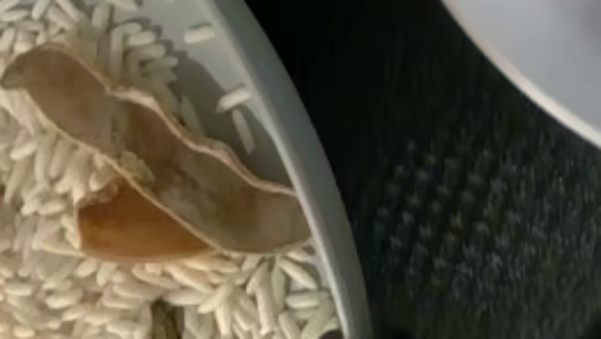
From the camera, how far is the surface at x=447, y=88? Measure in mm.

Maybe 141 millimeters.

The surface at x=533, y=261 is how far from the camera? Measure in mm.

Around 141 millimeters.

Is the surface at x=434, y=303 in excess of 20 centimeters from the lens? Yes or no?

no

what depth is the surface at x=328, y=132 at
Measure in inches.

It's 5.9 inches away.

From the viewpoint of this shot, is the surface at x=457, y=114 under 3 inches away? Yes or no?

no

